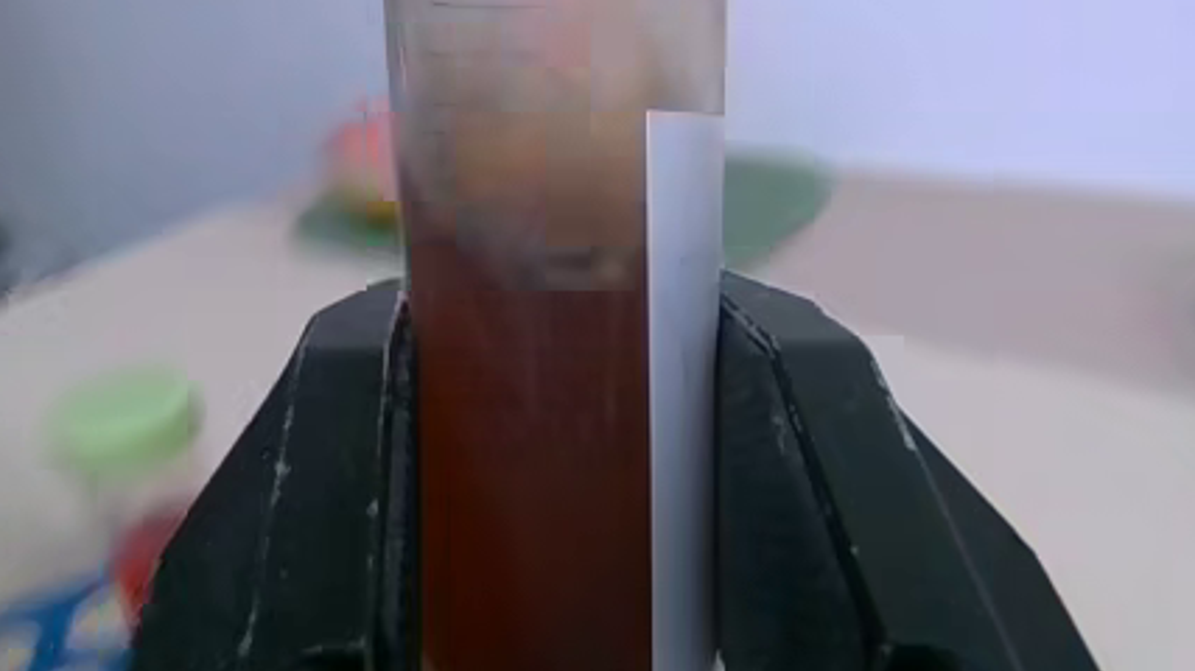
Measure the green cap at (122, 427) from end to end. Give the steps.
Physical size: about 3.4 cm
Edge pixels: (51, 435), (196, 419)
Size in pixels = sqrt((196 - 51)^2 + (435 - 419)^2) = 146 px
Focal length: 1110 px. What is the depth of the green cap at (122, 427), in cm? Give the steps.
Distance from the camera = focal length * physical size / size in pixels = 1110 * 3.4 / 146 = 25.8 cm
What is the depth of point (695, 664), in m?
0.082
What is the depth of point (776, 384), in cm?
7.5
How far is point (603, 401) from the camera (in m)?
0.077
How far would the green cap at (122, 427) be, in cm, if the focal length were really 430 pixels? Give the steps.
Distance from the camera = focal length * physical size / size in pixels = 430 * 3.4 / 146 = 10.0 cm
